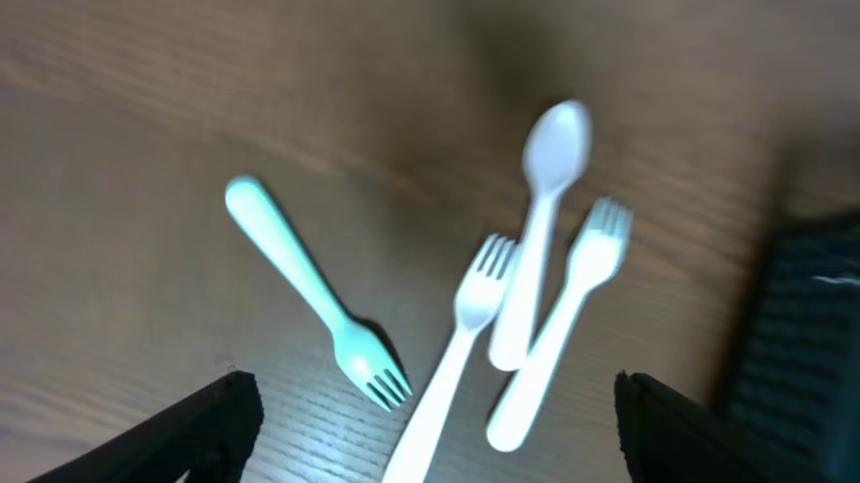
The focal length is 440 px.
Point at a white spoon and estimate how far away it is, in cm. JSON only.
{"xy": [559, 136], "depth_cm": 25.5}
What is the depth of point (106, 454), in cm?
6.3
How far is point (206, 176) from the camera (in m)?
0.255
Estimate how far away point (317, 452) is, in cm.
24.6
